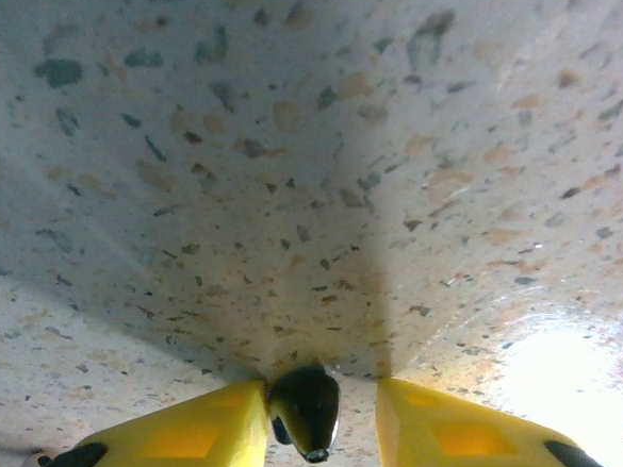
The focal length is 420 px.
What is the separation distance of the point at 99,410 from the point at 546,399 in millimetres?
107

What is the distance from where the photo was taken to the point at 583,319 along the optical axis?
0.07 m

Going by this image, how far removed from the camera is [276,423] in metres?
0.09

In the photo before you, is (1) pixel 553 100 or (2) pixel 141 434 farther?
(2) pixel 141 434

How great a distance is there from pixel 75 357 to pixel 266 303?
0.151 feet

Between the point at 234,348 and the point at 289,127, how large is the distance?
4.9cm

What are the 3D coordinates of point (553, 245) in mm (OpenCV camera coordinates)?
(35, 2, 60)

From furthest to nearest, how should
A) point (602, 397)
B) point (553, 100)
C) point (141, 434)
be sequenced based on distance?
point (602, 397) → point (141, 434) → point (553, 100)

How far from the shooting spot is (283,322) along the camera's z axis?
0.07 m

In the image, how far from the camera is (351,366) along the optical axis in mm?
85

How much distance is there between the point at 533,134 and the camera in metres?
0.05

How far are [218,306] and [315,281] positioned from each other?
0.02 m

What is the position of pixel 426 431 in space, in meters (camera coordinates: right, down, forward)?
(0.018, 0.032, 0.066)

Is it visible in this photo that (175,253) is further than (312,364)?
No

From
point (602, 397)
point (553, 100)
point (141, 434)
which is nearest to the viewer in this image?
point (553, 100)

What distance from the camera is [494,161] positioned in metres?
0.05

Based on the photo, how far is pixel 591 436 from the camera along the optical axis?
10.7cm

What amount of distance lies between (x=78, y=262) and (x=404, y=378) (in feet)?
0.22

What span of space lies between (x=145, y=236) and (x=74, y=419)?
77 mm

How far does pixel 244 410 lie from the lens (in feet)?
0.24

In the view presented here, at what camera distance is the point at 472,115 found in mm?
47

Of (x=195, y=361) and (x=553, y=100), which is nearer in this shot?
(x=553, y=100)

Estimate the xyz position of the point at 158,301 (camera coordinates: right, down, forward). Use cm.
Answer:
(-2.6, 1.2, 7.2)
